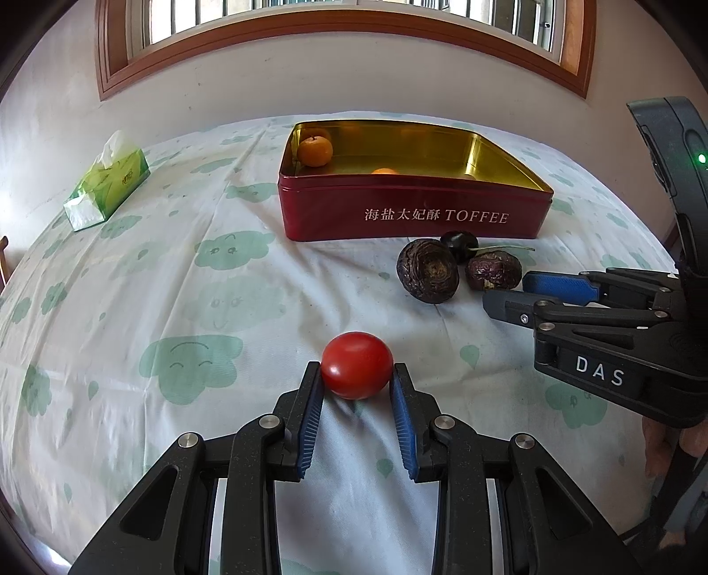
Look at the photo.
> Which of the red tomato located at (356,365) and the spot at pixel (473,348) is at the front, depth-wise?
red tomato located at (356,365)
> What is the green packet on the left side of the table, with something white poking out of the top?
A pack of tissues
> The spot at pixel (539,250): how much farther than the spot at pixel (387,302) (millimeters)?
45
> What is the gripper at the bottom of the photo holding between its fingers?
A small red tomato
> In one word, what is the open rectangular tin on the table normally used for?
Storage
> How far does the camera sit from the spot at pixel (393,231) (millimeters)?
197
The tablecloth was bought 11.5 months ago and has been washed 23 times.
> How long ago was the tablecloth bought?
The tablecloth was bought 11.5 months ago.
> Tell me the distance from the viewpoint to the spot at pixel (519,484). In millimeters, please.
49
